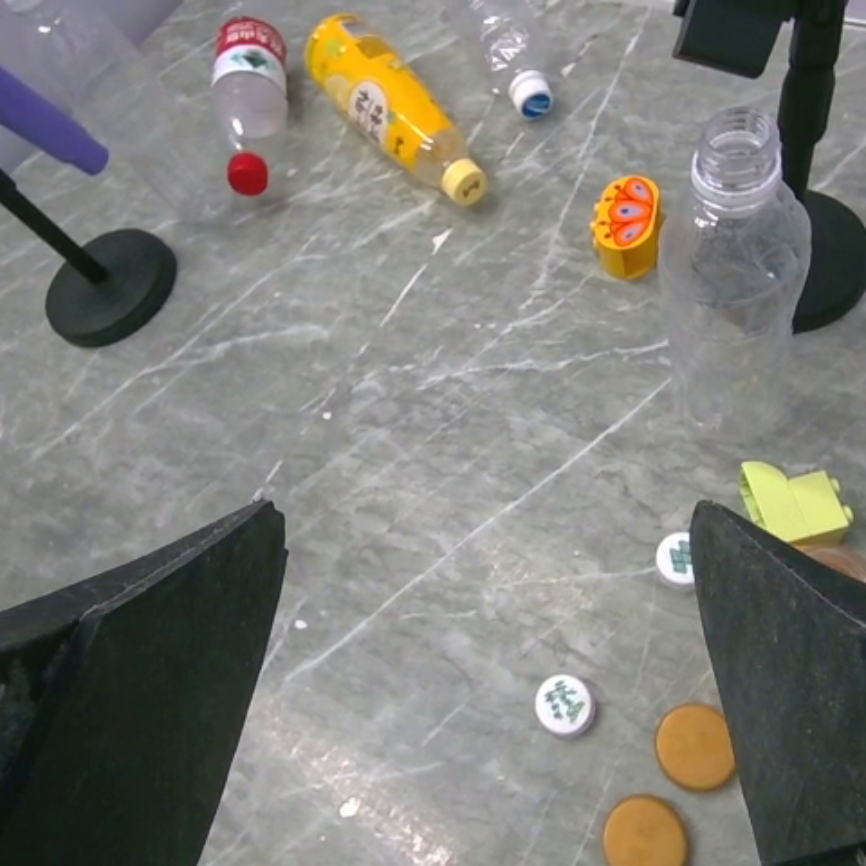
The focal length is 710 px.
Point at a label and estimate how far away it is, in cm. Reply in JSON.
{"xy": [251, 46], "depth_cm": 61.7}
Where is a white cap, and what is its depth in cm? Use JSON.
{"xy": [531, 98], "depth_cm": 55.5}
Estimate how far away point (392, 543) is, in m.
0.44
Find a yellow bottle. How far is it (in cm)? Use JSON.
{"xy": [350, 62], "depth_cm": 56.1}
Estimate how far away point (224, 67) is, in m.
0.60
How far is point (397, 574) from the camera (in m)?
0.43
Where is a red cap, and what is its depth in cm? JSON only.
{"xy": [248, 172], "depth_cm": 56.7}
